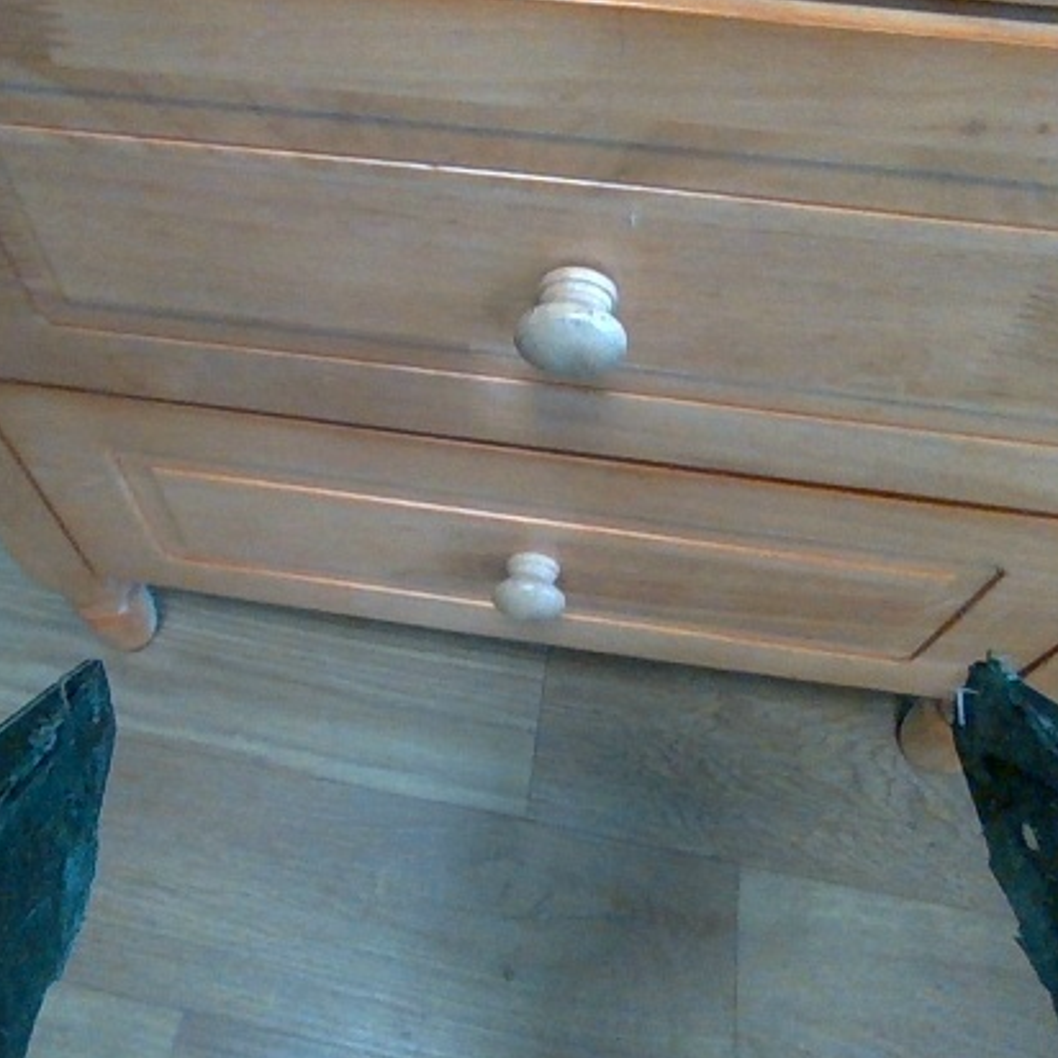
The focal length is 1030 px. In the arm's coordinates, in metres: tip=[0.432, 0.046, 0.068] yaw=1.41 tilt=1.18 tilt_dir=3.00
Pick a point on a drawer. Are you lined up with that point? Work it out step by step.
Drawer: at (327, 214)
Where the gripper would land if it went straight down: below the image
Error right in the image ≈ -0.034 m
Error up in the image ≈ 0.140 m
Image right, in the arm's axes = (cos(yaw), sin(yaw)) = (cos(1.41), sin(1.41)) = (0.160, 0.987)
Image up, in the arm's axes = (-sin(yaw), cos(yaw)) = (-0.987, 0.160)
Move = error right × image right + error up × image up = -0.034 × (0.160, 0.987) + 0.140 × (-0.987, 0.160) = (-0.144, -0.011) m
Goal = tip + move = (0.432, 0.046) + (-0.144, -0.011) = (0.288, 0.035) m
Length of the move = √((-0.144)² + (-0.011)²) = 0.144 m
Lined up (within 0.02 m)? 0.144 ≥ 0.02, so no
